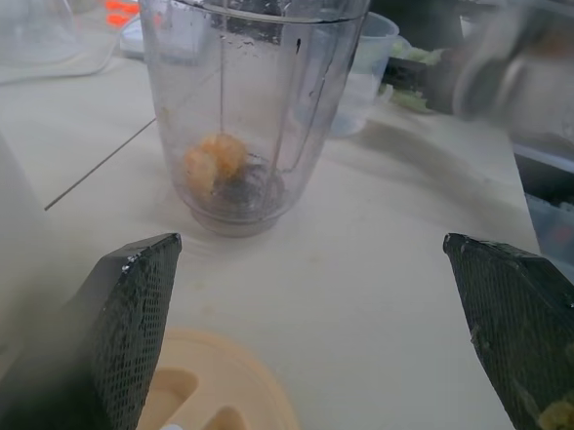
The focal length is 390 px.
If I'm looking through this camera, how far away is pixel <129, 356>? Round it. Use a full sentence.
Seen from the camera, pixel <129, 356> lies at a depth of 0.07 m.
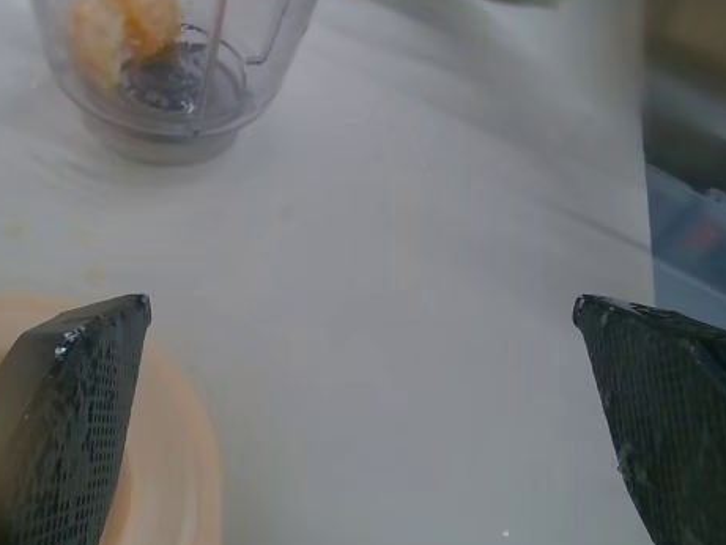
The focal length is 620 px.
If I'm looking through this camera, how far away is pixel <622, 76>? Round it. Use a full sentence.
Seen from the camera, pixel <622, 76> lies at a depth of 0.47 m.
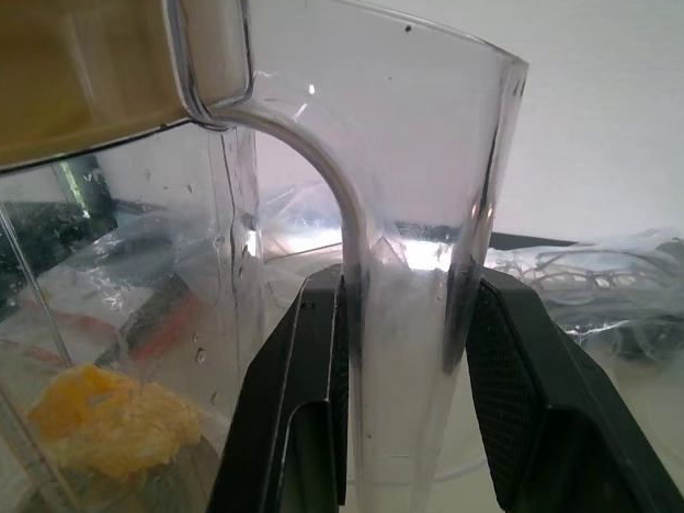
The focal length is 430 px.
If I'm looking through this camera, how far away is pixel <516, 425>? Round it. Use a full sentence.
Seen from the camera, pixel <516, 425> lies at a depth of 0.07 m.
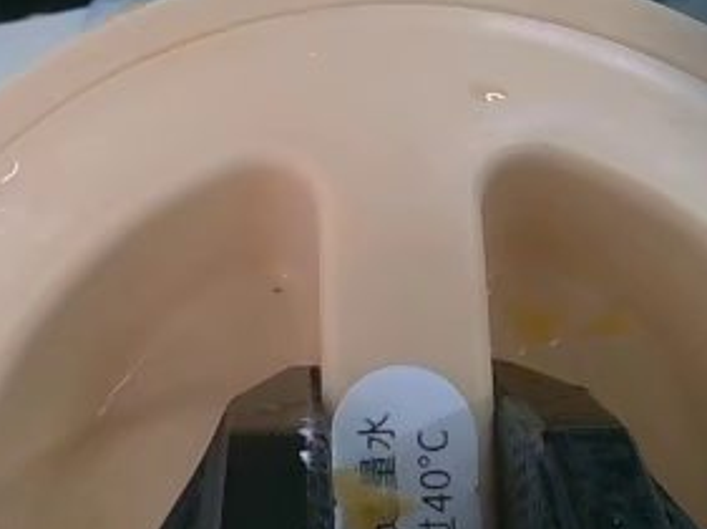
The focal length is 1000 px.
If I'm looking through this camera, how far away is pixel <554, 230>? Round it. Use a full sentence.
Seen from the camera, pixel <554, 230> lies at a depth of 0.12 m.
